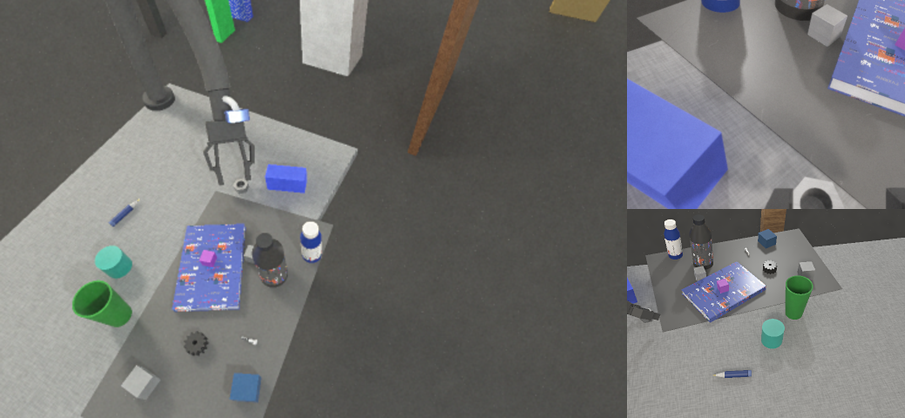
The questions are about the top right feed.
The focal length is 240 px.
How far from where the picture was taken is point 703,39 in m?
0.26

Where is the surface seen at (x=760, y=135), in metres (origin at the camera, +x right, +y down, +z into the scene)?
(-0.004, 0.024, 0.193)

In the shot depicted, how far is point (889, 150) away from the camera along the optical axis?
188 millimetres

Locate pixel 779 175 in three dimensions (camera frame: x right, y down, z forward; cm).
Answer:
(1.0, 5.1, 17.4)

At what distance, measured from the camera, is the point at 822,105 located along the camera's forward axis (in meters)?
0.21

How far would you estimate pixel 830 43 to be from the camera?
0.27 meters

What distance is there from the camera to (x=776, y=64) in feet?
0.79

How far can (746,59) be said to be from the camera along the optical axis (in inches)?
9.58

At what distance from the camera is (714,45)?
25.2 centimetres

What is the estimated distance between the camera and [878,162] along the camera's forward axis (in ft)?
0.59

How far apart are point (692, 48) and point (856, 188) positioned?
0.631ft

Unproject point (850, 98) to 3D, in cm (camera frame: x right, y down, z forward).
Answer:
(8.0, -0.6, 22.1)

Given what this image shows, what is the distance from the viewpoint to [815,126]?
19.9cm
